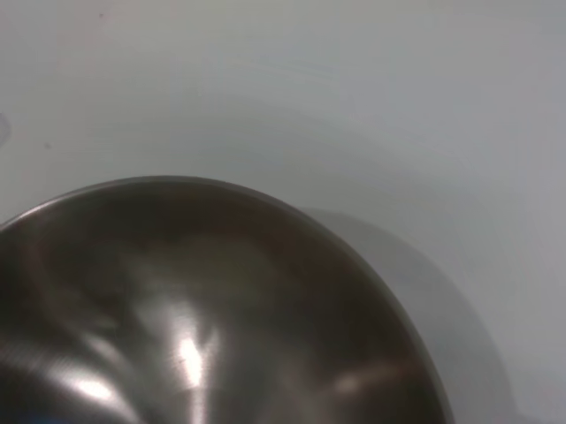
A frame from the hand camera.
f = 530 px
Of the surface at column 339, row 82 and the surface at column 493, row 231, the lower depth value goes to the surface at column 493, row 231.
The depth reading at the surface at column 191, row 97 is thirty-three centimetres.
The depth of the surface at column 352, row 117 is thirty-one centimetres.
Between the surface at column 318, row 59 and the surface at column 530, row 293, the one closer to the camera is the surface at column 530, row 293.
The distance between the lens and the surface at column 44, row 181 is thirty-three centimetres.
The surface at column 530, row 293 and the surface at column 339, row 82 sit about sixteen centimetres from each other.
